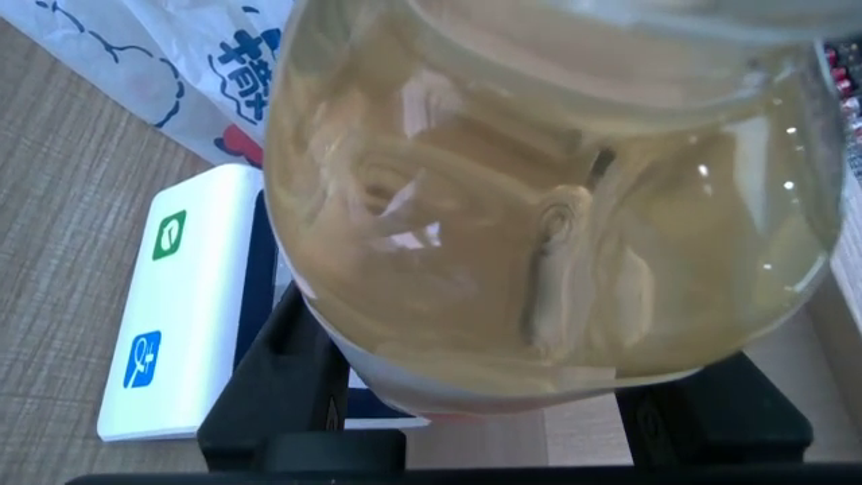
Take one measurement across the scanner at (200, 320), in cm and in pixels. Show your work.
True span ≈ 9.1 cm
Opposite edges: (171, 437), (239, 164)
Apparent span = √((239 - 171)² + (437 - 164)²) = 281 px
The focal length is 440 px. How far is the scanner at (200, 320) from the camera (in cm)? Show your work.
Depth = focal length × true span / apparent span = 440 × 9.1 / 281 = 14.2 cm
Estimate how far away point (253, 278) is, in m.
0.14
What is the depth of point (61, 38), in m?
0.16
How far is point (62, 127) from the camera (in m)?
0.16
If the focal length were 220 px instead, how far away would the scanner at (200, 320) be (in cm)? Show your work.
Depth = focal length × true span / apparent span = 220 × 9.1 / 281 = 7.1 cm
